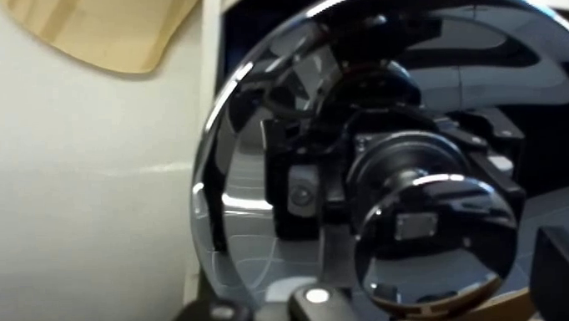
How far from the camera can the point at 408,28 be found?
157 mm

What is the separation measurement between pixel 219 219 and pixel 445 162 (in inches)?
2.57

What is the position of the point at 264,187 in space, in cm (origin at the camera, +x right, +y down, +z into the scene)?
(-0.5, 0.8, 17.4)

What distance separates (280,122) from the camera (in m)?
0.167

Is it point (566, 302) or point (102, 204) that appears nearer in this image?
point (566, 302)

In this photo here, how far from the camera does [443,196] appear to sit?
0.496 feet

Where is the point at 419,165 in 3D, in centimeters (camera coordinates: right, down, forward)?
(3.5, 0.1, 15.8)

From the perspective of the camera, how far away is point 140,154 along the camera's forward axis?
244 mm

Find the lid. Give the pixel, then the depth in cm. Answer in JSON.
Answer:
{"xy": [501, 59], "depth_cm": 16.0}

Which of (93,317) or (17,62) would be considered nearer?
(17,62)

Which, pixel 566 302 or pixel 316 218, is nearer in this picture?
pixel 566 302

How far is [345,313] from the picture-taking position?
0.117 metres

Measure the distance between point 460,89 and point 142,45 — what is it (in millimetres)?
118

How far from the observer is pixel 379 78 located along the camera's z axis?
16.3 centimetres

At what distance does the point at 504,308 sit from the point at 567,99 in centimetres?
7.1

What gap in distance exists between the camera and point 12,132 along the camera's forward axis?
24.0 cm

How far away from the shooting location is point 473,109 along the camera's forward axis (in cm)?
16.7

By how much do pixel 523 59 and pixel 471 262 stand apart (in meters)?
0.056
